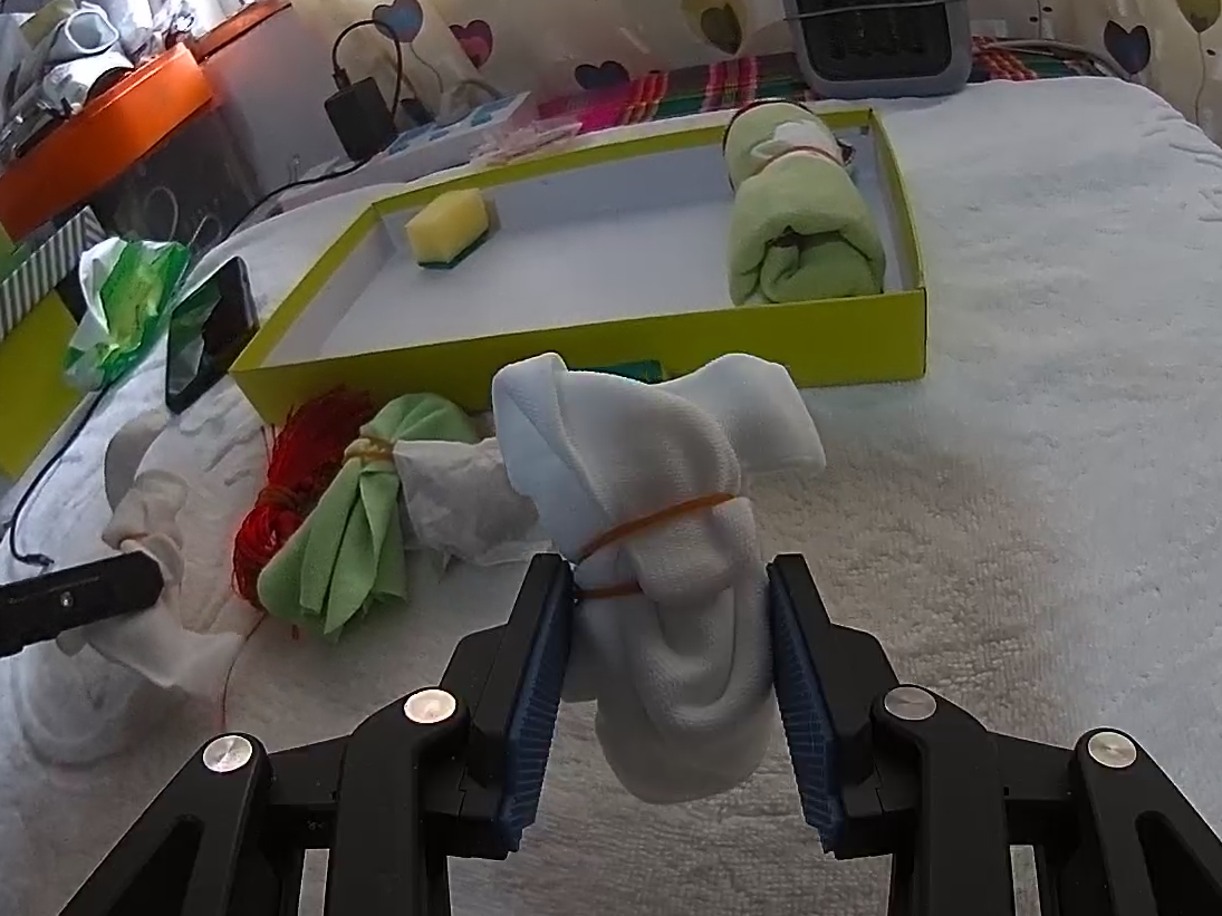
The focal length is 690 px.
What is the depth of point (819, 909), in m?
0.11
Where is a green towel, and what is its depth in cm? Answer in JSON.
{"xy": [805, 234], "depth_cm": 20.7}
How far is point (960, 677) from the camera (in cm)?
13.4
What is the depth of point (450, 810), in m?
0.07
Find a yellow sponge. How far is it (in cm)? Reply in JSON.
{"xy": [456, 219], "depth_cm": 32.5}
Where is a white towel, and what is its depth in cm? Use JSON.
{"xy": [674, 663], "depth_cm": 10.4}
